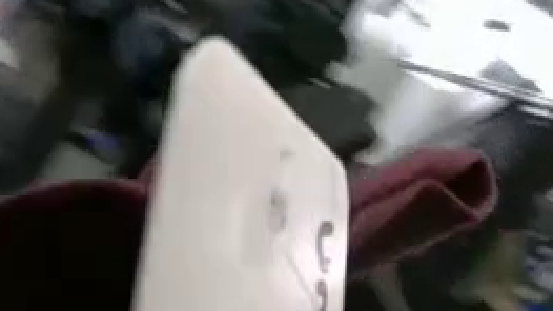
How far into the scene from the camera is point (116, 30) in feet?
1.57

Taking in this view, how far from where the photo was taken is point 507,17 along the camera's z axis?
4.36 metres

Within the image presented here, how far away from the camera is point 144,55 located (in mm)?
434

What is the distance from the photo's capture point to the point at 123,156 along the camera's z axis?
393 millimetres

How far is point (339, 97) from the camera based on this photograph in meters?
0.32
